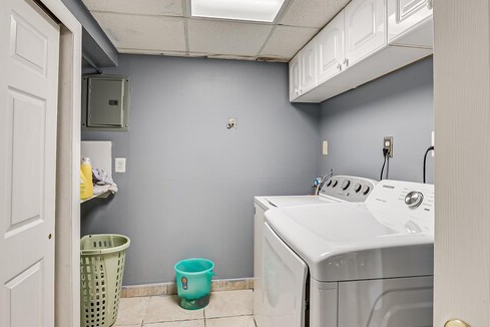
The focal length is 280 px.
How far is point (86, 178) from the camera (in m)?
1.886
